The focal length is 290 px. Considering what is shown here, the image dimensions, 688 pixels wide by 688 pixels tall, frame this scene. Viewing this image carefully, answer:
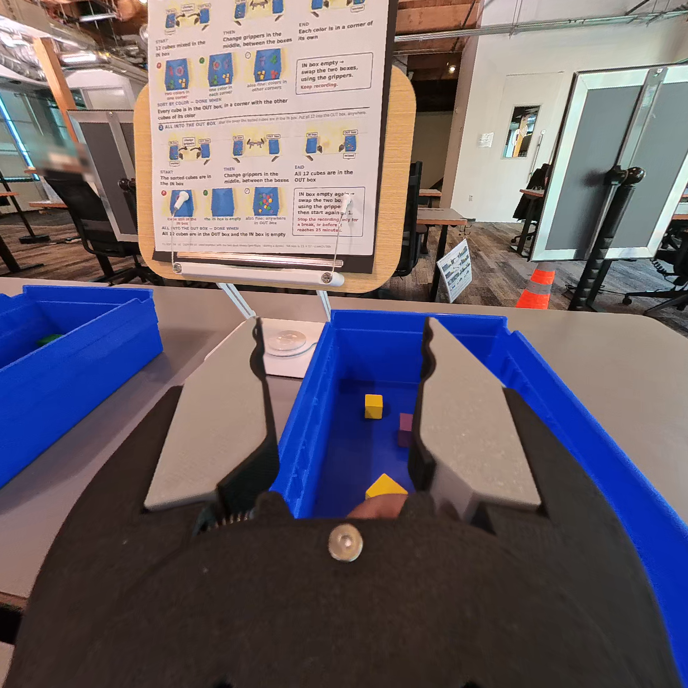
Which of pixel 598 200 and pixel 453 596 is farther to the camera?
pixel 598 200

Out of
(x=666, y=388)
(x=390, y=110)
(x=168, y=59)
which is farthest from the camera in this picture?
(x=666, y=388)

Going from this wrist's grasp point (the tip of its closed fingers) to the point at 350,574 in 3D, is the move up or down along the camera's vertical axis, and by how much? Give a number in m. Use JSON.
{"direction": "down", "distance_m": 0.051}

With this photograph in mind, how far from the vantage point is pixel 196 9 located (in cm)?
32.7

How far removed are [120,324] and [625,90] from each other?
863 mm

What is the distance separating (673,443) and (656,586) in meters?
0.252

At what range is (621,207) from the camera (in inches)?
20.72

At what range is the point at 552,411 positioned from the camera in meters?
0.237

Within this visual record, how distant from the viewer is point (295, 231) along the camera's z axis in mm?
336

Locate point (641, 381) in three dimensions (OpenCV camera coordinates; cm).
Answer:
(41.0, 5.1, 39.8)

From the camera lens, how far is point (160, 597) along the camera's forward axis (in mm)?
43

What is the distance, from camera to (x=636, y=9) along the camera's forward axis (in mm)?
4271

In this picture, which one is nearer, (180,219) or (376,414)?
(376,414)

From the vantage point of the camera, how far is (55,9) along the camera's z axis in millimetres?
4114

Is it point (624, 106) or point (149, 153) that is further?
point (624, 106)

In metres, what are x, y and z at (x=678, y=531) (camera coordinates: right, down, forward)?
(0.163, 0.091, 0.141)

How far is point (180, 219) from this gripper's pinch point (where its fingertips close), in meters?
0.327

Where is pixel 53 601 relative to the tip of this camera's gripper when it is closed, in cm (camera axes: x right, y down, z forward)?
(-4.6, 5.5, -10.7)

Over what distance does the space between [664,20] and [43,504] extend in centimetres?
836.9

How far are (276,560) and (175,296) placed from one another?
2.473 ft

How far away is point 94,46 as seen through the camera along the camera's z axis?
174.51 inches

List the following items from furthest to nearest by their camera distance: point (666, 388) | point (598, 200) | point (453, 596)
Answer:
1. point (598, 200)
2. point (666, 388)
3. point (453, 596)

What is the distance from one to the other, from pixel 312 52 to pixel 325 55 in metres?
0.015

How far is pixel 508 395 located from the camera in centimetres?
8.7

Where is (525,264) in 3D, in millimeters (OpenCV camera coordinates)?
(2223, -968, 3535)

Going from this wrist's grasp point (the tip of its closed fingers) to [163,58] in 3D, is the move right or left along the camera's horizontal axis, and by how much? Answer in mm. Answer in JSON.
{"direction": "left", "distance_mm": 212}

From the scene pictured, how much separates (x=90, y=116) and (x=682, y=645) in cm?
116.7
